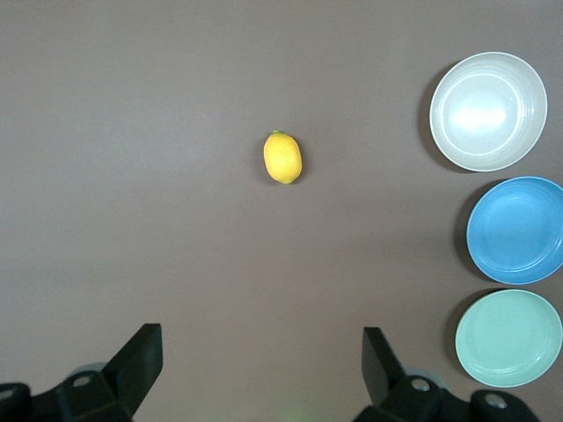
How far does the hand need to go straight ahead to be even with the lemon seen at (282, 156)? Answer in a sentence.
Measured along the approach axis, the fingertips are short of the lemon seen at (282, 156) by 0.405 m.

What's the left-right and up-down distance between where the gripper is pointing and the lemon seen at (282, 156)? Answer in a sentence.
The planar move that aligns the end effector with the lemon seen at (282, 156) is 0.007 m right and 0.123 m up.

